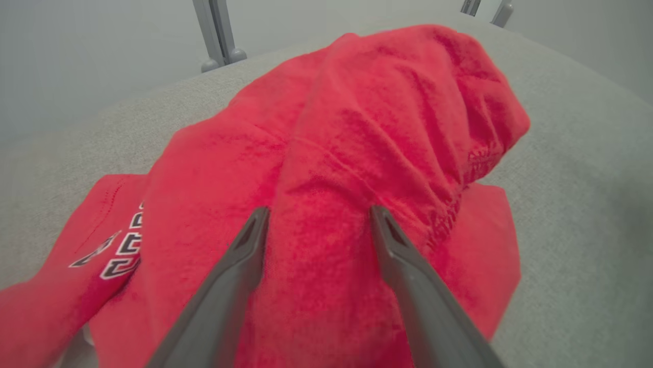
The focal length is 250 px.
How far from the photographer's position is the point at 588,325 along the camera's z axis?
165mm

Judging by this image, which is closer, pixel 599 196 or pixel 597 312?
pixel 597 312

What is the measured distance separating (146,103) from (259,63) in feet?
0.493

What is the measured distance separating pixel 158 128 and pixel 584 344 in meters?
0.371

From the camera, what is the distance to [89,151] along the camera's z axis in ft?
0.670

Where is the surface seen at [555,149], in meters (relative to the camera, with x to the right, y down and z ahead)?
(0.260, -0.053, 0.274)

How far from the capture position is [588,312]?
0.171m

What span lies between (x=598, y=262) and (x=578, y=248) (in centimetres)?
2.0

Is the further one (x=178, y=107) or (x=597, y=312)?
(x=178, y=107)

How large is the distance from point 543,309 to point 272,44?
683mm

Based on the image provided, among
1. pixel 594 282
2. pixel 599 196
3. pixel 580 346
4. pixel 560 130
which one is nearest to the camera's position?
pixel 580 346

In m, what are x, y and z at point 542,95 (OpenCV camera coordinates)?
(0.295, -0.137, 0.331)

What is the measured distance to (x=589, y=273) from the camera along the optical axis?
191 mm

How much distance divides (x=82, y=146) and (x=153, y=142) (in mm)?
66

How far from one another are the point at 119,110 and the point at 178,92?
0.060 meters

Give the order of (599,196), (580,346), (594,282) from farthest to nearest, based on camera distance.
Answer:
(599,196) → (594,282) → (580,346)

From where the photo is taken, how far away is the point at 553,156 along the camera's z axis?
0.266 meters

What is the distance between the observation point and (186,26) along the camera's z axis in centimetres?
43.8

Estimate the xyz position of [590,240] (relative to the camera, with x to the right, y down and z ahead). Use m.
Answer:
(0.234, 0.040, 0.211)

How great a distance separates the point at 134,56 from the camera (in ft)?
1.385

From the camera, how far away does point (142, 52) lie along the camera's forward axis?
0.428 metres

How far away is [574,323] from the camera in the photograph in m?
0.162
